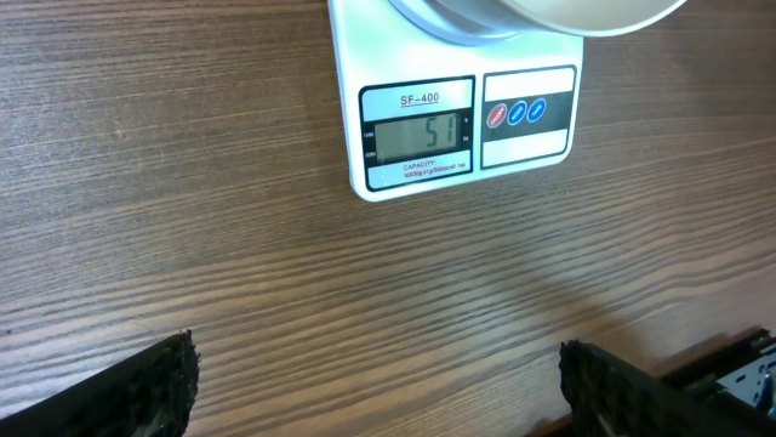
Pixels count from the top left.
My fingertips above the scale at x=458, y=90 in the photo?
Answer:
No.
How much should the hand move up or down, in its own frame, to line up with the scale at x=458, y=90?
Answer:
1.6 in up.
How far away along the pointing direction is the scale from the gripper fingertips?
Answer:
About 6.0 in.
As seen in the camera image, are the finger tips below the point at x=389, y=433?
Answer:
No.
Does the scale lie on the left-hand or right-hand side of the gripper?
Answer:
Right.
